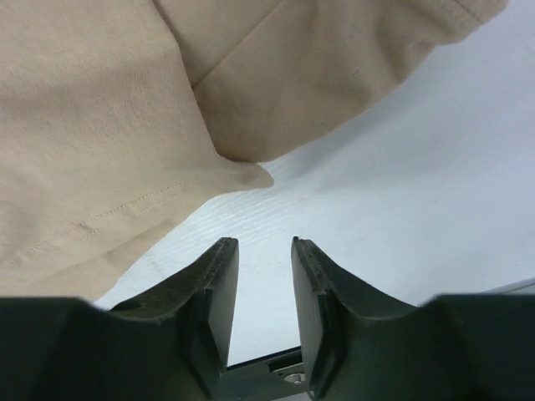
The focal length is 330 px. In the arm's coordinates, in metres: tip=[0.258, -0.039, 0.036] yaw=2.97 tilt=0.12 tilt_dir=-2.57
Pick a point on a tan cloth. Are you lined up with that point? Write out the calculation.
Tan cloth: pixel (125, 93)
Where the gripper would land: (254, 192)
Error right in the image ≈ -0.048 m
Error up in the image ≈ 0.060 m
Image right, in the arm's axes = (cos(yaw), sin(yaw)) = (cos(2.97), sin(2.97)) = (-0.985, 0.171)
Image up, in the arm's axes = (-sin(yaw), cos(yaw)) = (-0.171, -0.985)
Move = error right × image right + error up × image up = -0.048 × (-0.985, 0.171) + 0.060 × (-0.171, -0.985) = (0.037, -0.067) m
Goal = tip + move = (0.258, -0.039) + (0.037, -0.067) = (0.295, -0.106) m
Length of the move = √(0.037² + (-0.067)²) = 0.077 m
Lined up (within 0.02 m)? 0.077 ≥ 0.02, so no
